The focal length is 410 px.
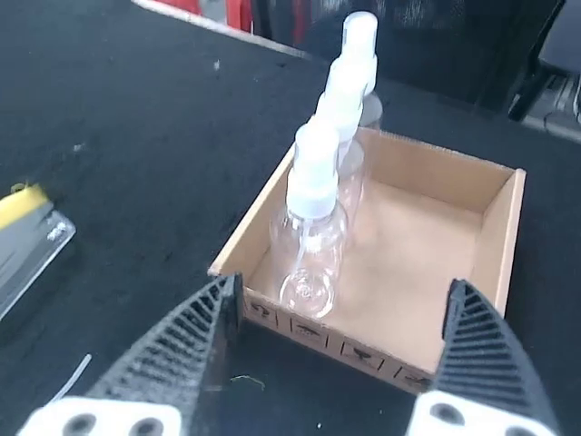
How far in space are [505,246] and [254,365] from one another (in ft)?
0.533

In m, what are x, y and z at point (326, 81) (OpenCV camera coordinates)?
(0.039, -0.125, 0.392)

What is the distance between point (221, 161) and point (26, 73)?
0.241 metres

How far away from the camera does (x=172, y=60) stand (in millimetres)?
419

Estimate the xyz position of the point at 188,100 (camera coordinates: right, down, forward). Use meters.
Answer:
(-0.090, -0.105, 0.384)

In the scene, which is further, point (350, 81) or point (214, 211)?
point (214, 211)

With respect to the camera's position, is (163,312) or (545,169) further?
(545,169)

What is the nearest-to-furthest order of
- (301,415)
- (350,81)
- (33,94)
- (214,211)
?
(350,81) → (301,415) → (214,211) → (33,94)

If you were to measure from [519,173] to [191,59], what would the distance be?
1.040 feet

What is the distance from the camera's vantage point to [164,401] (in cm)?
8.2

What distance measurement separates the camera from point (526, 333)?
0.842ft

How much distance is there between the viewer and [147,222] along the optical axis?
310mm

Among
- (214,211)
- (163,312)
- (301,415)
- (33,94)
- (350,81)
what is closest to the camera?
(350,81)

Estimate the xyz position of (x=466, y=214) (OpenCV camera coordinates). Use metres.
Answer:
(0.136, 0.001, 0.311)

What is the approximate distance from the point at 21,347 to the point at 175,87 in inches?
9.92

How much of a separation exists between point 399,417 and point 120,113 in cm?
33.1

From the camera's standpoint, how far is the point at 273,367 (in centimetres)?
25.1

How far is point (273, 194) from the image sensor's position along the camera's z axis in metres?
0.282

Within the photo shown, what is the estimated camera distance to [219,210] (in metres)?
0.314

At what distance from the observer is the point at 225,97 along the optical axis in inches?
15.13

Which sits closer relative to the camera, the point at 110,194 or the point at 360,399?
the point at 360,399

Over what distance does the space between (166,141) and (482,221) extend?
262mm

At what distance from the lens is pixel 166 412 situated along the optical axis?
0.075 m
